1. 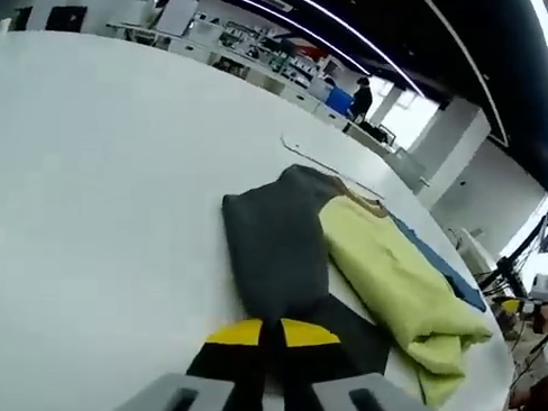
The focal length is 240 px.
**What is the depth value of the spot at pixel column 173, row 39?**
approx. 1537 mm

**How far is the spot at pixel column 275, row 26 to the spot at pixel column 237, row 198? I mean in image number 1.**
approx. 7160 mm

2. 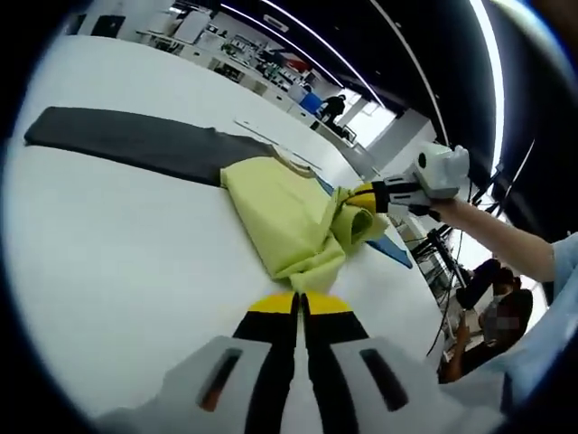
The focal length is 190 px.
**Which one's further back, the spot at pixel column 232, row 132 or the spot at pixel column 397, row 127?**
the spot at pixel column 397, row 127

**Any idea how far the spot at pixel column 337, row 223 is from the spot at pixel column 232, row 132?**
approx. 263 mm

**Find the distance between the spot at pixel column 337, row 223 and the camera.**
approx. 245 mm

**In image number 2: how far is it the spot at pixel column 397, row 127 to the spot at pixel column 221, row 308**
approx. 5004 mm

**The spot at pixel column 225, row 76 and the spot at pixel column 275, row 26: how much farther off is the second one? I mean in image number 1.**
approx. 4533 mm

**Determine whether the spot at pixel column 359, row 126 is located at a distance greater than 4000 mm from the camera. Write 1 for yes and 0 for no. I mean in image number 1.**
0

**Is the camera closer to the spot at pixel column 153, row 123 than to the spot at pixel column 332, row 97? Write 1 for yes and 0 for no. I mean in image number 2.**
1

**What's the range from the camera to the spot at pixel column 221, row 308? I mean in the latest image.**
approx. 120 mm

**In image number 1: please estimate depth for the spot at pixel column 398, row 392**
approx. 47 mm

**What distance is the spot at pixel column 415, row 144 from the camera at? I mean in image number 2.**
approx. 3647 mm

